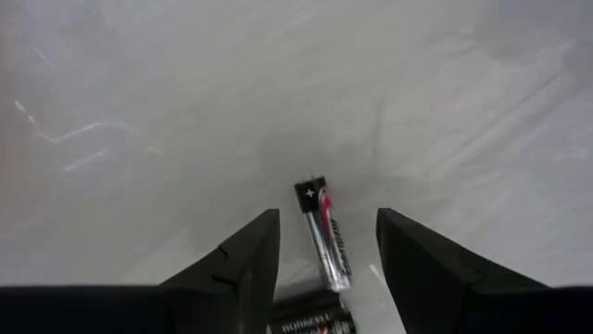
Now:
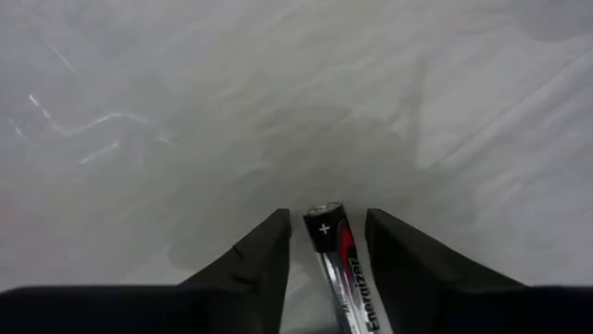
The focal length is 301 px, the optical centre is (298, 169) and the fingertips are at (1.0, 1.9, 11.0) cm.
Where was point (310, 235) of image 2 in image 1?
[299, 201]
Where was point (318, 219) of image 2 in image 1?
[304, 185]
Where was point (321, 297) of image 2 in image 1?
[306, 261]
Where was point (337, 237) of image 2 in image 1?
[319, 201]
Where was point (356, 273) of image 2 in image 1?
[333, 229]
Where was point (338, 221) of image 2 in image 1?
[320, 187]
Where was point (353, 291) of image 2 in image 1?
[331, 244]
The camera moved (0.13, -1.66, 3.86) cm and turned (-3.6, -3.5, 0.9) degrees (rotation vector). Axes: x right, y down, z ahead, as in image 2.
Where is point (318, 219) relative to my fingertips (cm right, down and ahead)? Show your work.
Match in image 1: (304, 185)
Lens distortion: small
With the camera's turn undone = (304, 185) rotated by (3.6, 3.5, -0.9) degrees = (323, 166)
Disparity in y = 166 − 219 = -53 px
Pixels from centre = 166 − 169 = -3 px
Depth = (focal length × move down − pixels from centre × move ahead) / disparity = (301 × (-1.66) − (-3) × 3.86) / (-53) = (-499.66 − (-11.58)) / (-53) = -488.08 / (-53) = 9.2 cm
Right of the camera = (x − centre x) × depth / focal length = (318 − 298) × 9.2 / 301 = 0.6 cm
Down from the camera = (y − centre y) × depth / focal length = (219 − 169) × 9.2 / 301 = 1.5 cm
From the fingertips = (right, down, depth) − fingertips = (0.6, 1.5, 9.2) − (1.0, 1.9, 11.0) = (-0.4, -0.4, -1.8) cm
If I closed now, would that point be between the fingertips? yes
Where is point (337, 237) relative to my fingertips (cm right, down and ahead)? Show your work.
Match in image 1: (319, 201)
Lens distortion: small
With the camera's turn undone = (319, 201) rotated by (3.6, 3.5, -0.9) degrees = (338, 182)
Disparity in y = 182 − 237 = -55 px
Pixels from centre = 182 − 169 = 13 px
Depth = (focal length × move down − pixels from centre × move ahead) / disparity = (301 × (-1.66) − 13 × 3.86) / (-55) = (-499.66 − 50.18) / (-55) = -549.84 / (-55) = 10.0 cm
Right of the camera = (x − centre x) × depth / focal length = (337 − 298) × 10.0 / 301 = 1.3 cm
Down from the camera = (y − centre y) × depth / focal length = (237 − 169) × 10.0 / 301 = 2.3 cm
From the fingertips = (right, down, depth) − fingertips = (1.3, 2.3, 10.0) − (1.0, 1.9, 11.0) = (0.3, 0.4, -1.0) cm
If I closed now, would that point be between the fingertips? yes
